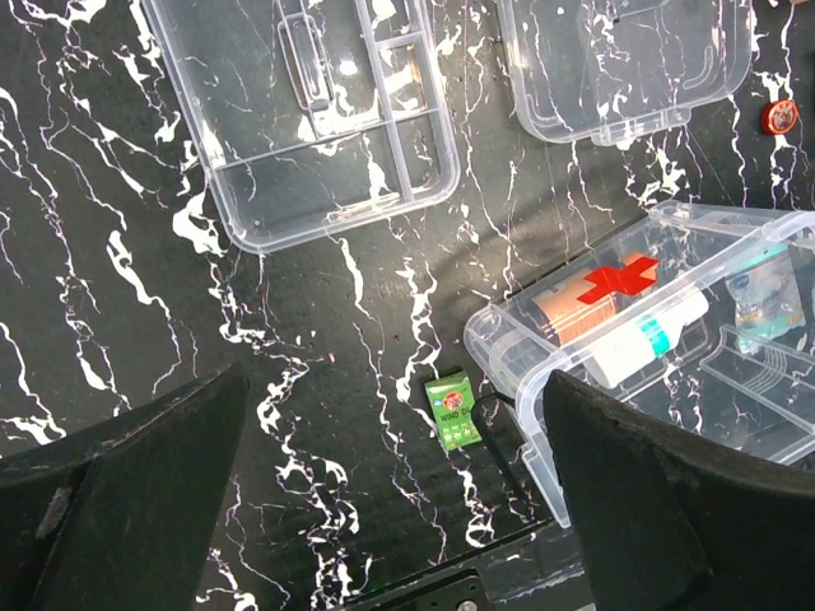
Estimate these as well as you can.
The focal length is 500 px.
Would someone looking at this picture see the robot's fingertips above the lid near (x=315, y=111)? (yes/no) No
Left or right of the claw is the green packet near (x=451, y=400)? Right
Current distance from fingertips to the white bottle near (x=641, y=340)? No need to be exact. 29 cm
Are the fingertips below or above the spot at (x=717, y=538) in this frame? Above
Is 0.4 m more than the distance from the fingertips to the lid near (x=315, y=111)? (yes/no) Yes
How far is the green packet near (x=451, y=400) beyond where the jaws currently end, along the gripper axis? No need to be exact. 11 cm
